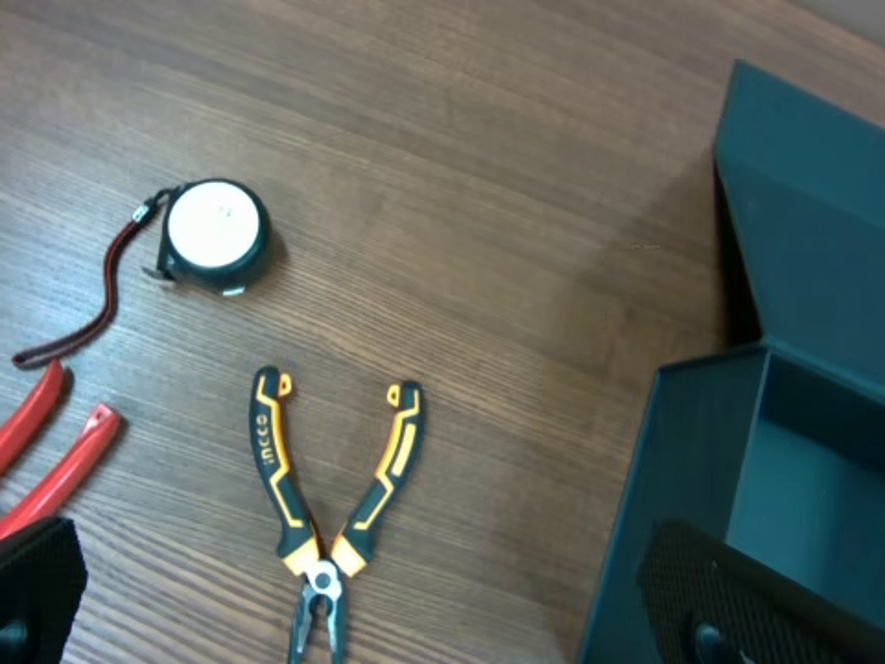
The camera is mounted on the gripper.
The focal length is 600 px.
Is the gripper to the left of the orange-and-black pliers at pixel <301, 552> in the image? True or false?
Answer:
False
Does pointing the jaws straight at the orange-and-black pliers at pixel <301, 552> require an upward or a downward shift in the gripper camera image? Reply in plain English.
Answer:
Down, as the camera sees it.
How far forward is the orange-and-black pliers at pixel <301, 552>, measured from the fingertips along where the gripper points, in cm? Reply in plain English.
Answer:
Around 14.3 centimeters to go.
